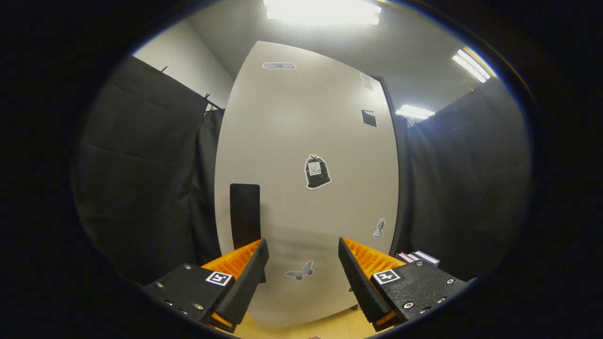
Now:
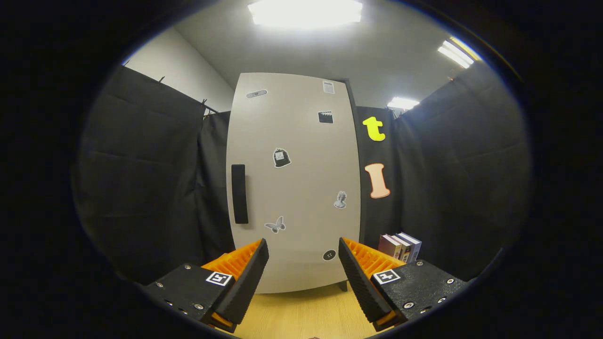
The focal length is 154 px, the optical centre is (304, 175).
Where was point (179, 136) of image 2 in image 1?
[176, 132]
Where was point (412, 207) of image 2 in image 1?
[423, 222]
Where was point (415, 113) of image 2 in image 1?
[431, 123]
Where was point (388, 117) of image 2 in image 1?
[402, 125]
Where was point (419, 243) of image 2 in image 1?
[437, 262]
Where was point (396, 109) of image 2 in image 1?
[411, 118]
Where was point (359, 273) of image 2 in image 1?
on the gripper
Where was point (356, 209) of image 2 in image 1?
[391, 238]
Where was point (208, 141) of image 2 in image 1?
[208, 139]
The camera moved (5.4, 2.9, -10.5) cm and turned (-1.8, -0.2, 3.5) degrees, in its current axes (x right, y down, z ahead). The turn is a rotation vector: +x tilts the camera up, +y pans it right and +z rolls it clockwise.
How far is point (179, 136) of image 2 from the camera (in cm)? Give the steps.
Same point in image 1: (176, 132)
Lens distortion: too large to triangulate
Depth ~ 80.8 cm
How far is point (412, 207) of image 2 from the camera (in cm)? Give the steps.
Same point in image 1: (423, 222)
Lens distortion: too large to triangulate
Depth ~ 82.5 cm
